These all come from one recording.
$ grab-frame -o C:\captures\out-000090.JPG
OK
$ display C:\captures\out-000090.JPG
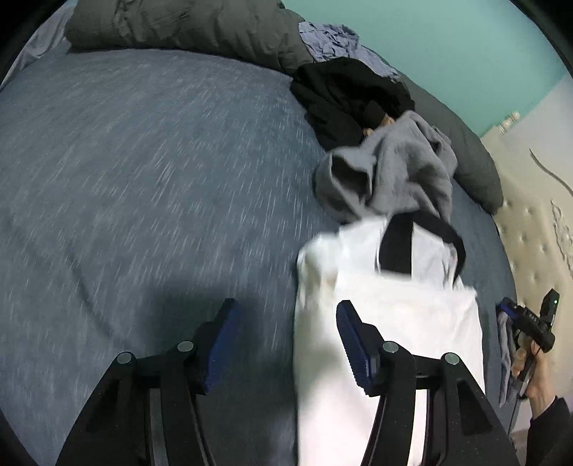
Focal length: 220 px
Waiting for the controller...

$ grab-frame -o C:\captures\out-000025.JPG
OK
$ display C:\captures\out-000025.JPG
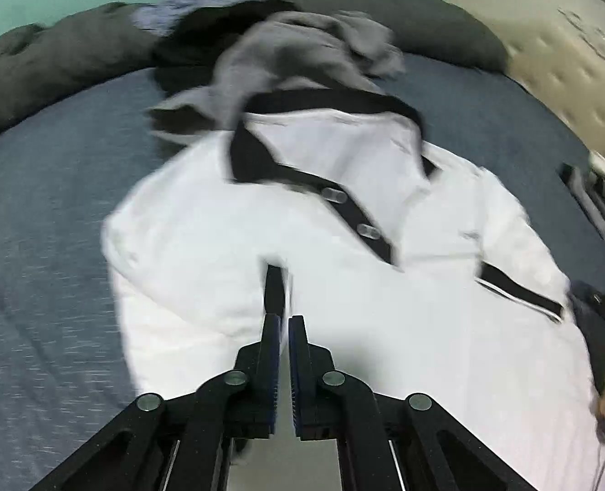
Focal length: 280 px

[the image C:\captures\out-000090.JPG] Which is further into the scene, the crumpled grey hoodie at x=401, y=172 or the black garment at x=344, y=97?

The black garment.

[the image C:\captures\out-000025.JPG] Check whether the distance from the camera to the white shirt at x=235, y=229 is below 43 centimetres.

Yes.

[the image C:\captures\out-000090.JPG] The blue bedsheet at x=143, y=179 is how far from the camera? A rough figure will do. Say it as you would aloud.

Seventeen centimetres.

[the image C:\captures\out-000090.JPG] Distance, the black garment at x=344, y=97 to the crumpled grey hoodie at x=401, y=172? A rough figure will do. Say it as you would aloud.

Twenty-one centimetres.

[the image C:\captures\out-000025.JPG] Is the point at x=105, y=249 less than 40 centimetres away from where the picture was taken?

Yes.

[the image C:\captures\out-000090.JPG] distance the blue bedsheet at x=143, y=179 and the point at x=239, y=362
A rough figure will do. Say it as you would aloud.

Eighteen centimetres.

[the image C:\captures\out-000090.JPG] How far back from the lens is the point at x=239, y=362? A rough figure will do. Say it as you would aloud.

Fifteen centimetres.

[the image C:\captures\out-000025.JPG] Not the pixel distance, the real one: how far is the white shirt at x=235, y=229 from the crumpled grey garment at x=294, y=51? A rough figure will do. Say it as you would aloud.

Twenty-four centimetres.

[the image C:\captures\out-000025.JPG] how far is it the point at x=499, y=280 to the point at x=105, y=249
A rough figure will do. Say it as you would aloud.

Thirty-seven centimetres.

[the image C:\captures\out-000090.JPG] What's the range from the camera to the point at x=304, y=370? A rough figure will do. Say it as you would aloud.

Sixteen centimetres.

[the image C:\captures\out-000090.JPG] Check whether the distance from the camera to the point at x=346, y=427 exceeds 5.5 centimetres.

Yes.

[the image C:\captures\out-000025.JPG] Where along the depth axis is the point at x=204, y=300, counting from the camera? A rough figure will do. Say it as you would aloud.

Nineteen centimetres.

